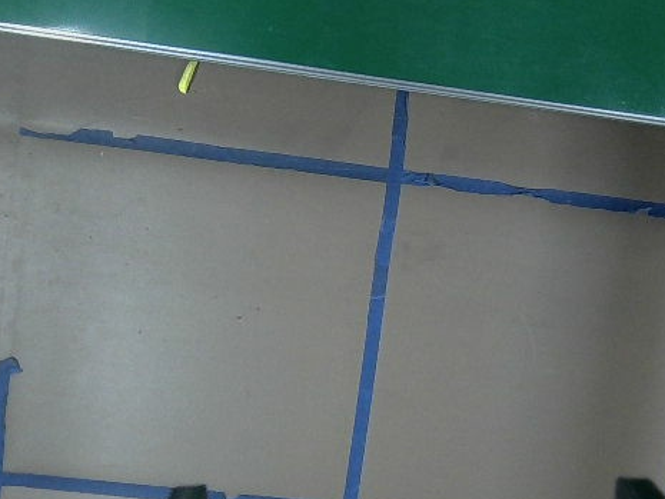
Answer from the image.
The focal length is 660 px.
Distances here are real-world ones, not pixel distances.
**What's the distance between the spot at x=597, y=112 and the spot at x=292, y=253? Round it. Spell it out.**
Twenty-one centimetres.

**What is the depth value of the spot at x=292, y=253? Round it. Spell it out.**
Forty-six centimetres.

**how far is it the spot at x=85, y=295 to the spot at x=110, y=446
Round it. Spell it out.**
Eleven centimetres.

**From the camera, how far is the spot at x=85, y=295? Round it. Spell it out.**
Forty-six centimetres.

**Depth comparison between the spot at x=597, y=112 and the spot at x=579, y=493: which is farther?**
The spot at x=579, y=493.

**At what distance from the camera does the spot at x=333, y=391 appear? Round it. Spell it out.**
Forty-seven centimetres.

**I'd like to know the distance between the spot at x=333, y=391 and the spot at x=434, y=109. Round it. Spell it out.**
Twenty-one centimetres.

